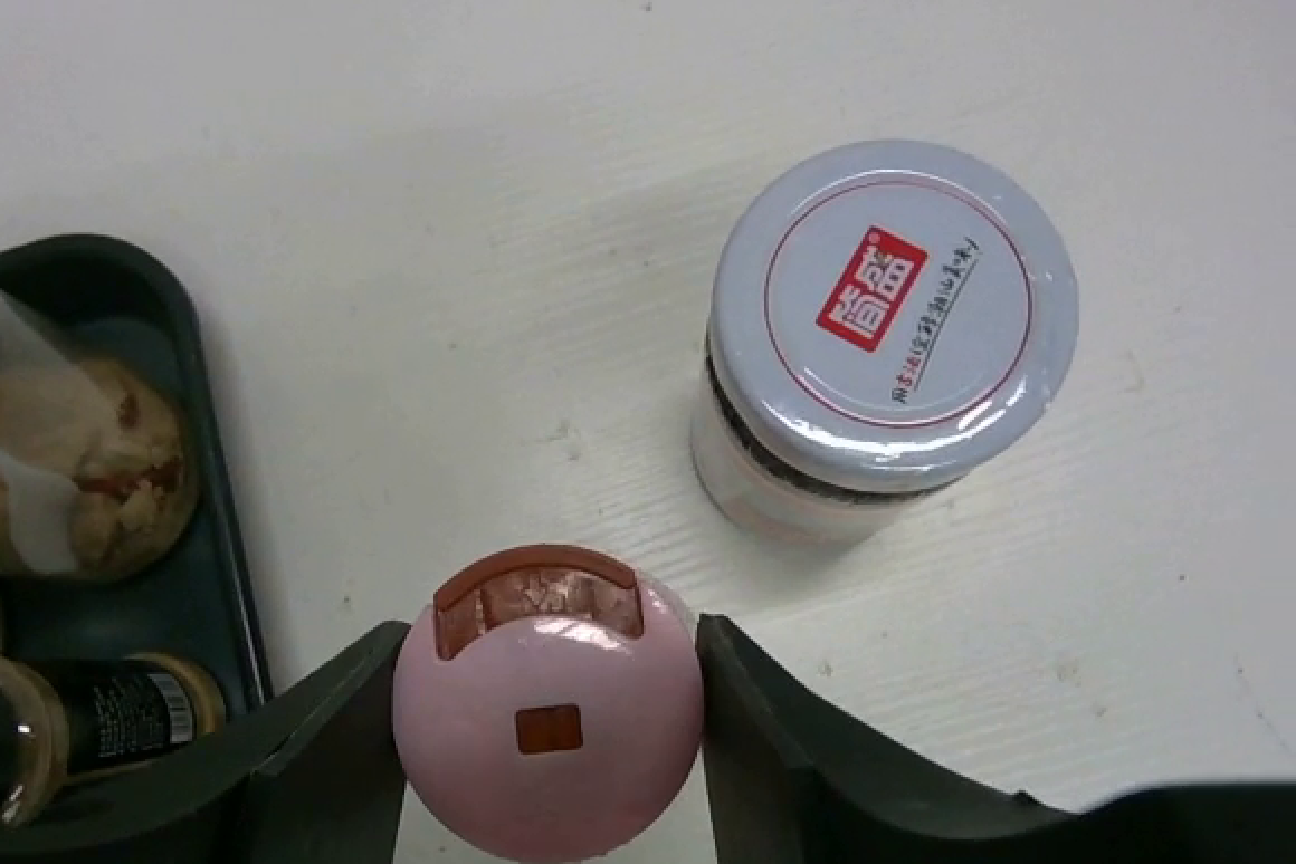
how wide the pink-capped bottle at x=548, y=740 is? 1.8 inches
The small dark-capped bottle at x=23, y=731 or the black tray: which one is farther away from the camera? the black tray
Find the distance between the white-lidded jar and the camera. 5.9 inches
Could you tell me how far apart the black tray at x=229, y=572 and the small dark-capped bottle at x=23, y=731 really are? 2.7 inches
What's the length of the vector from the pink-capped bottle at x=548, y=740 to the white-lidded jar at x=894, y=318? 3.6 inches
